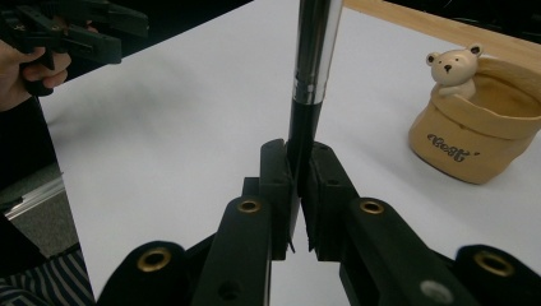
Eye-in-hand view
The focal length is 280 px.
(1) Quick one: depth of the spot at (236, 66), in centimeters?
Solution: approx. 40.5 cm
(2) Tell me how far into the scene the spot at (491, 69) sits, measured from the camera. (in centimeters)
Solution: approx. 22.4 cm
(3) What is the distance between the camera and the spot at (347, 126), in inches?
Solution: approx. 11.8 in
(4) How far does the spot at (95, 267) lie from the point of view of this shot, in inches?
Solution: approx. 9.2 in
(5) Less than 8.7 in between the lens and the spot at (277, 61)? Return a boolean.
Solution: false
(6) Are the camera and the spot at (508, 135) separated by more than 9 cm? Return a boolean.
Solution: true
